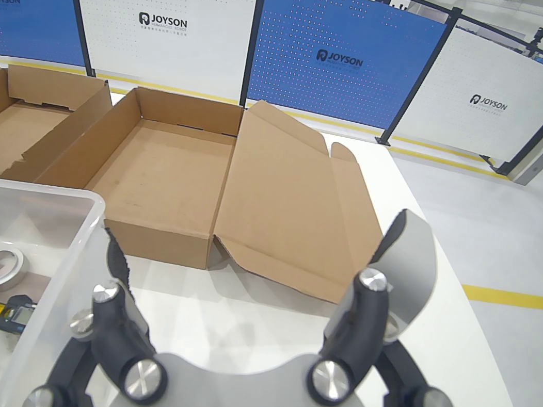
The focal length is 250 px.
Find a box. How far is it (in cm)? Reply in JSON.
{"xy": [184, 172], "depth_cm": 41.6}
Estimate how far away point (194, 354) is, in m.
0.244
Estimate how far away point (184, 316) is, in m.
0.267
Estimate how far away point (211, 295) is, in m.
0.288
